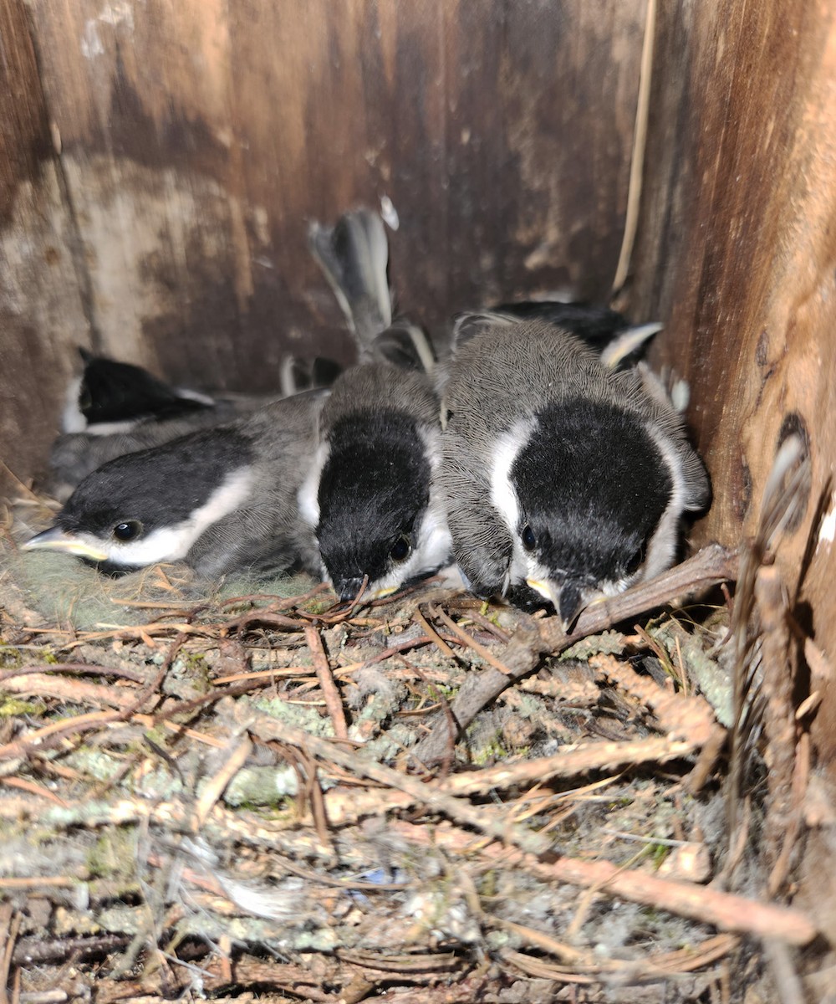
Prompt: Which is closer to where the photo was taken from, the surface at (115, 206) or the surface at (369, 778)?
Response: the surface at (369, 778)

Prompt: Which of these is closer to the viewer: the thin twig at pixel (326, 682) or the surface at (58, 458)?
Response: the thin twig at pixel (326, 682)

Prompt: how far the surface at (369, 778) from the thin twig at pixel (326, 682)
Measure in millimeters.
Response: 15 millimetres

